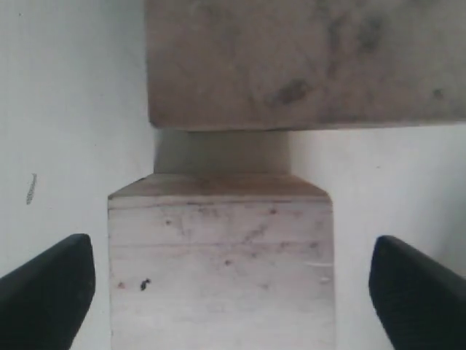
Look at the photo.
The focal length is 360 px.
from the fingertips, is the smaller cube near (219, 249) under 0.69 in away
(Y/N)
N

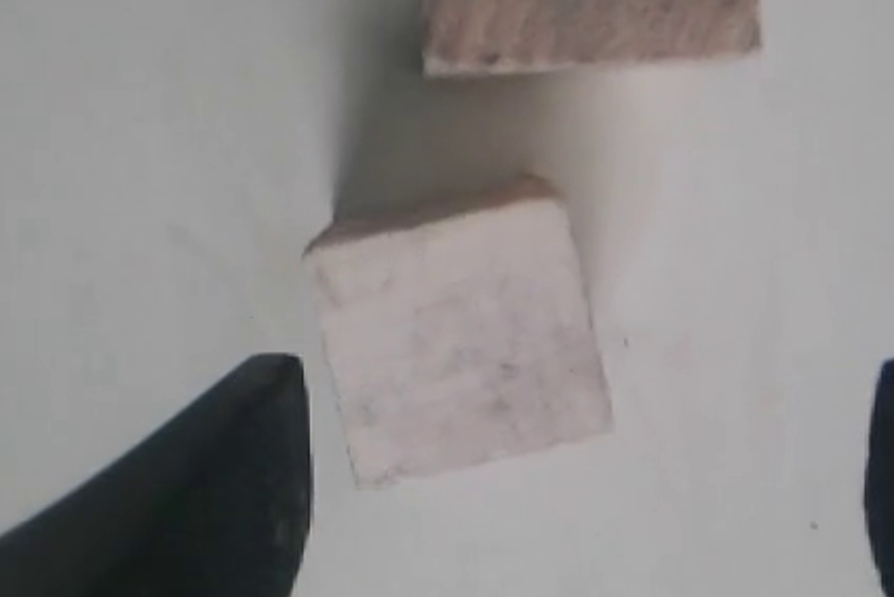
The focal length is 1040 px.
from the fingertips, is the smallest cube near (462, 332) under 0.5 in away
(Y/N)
N

